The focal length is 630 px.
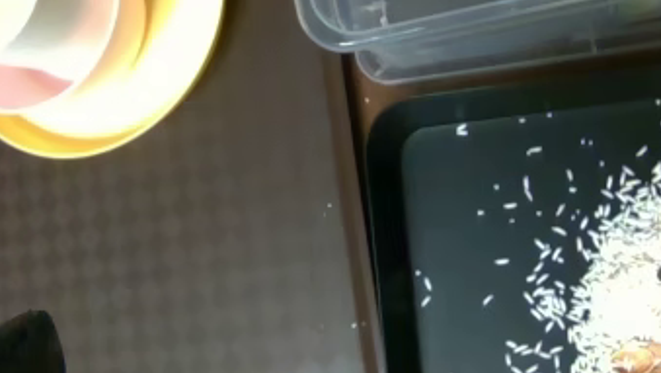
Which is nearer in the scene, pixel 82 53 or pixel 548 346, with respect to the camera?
pixel 548 346

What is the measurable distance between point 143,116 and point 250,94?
63mm

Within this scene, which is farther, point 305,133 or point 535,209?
point 305,133

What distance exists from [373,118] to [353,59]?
3.4 centimetres

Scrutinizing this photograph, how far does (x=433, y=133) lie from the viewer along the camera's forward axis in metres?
0.32

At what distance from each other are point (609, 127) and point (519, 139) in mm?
43

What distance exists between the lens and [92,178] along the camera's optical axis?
1.250ft

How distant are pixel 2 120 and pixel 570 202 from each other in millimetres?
324

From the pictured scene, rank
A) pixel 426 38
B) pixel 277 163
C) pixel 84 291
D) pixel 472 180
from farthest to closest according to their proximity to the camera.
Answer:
pixel 84 291
pixel 277 163
pixel 472 180
pixel 426 38

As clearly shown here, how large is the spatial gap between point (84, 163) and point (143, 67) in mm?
68

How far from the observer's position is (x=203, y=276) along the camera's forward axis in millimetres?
358

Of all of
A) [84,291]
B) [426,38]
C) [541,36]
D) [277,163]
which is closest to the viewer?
[426,38]

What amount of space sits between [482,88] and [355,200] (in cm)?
8.6

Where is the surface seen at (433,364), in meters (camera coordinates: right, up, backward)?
(0.052, -0.088, -0.320)

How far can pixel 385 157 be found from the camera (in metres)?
0.33

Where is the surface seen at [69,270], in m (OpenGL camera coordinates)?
(-0.152, -0.048, -0.383)

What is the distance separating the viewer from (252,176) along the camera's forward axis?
35.2 cm

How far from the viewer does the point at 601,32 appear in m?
0.29

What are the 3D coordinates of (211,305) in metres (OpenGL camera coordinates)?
(-0.064, -0.064, -0.355)

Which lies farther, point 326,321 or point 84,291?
point 84,291

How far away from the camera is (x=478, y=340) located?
31.4 centimetres

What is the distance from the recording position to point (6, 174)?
39.8 cm

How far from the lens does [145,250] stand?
36.9 centimetres
